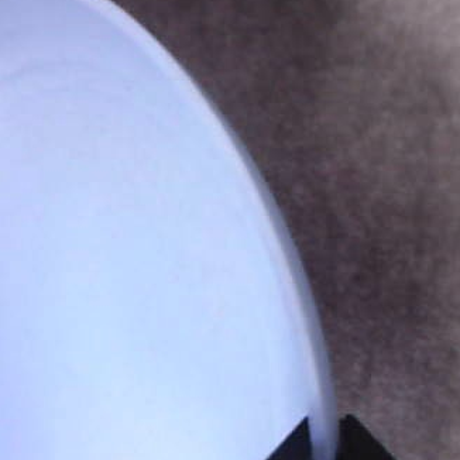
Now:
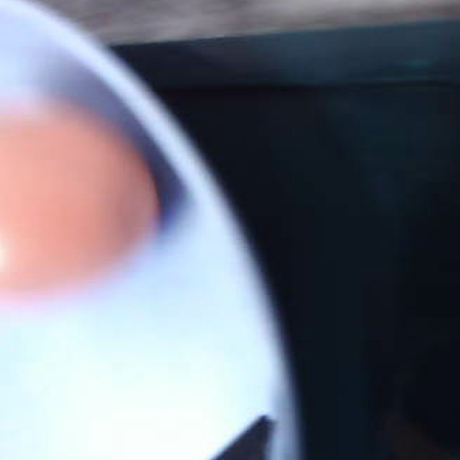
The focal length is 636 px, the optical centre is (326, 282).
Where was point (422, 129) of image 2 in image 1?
out of view
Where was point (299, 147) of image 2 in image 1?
out of view
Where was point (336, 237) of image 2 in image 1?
out of view
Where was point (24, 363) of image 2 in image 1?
out of view
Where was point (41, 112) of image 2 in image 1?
out of view
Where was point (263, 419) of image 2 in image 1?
on the gripper
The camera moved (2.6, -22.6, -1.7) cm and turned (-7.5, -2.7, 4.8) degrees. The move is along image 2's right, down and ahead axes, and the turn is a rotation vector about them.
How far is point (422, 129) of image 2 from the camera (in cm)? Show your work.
In image 1: out of view, so can't triangulate
Depth ≈ 11.6 cm
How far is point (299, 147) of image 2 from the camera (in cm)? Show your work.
In image 1: out of view, so can't triangulate
Depth ≈ 12.8 cm
